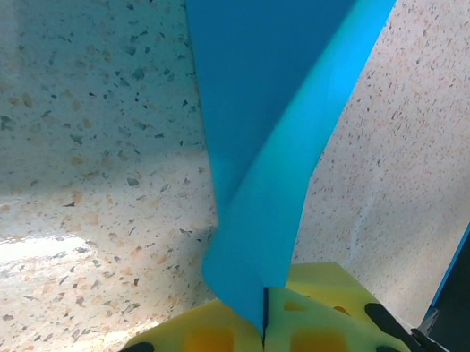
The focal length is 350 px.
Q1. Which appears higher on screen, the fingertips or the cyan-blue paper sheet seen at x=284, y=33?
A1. The cyan-blue paper sheet seen at x=284, y=33

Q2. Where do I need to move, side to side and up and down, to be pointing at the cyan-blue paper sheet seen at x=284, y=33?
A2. Right: 0.2 inches, up: 2.4 inches

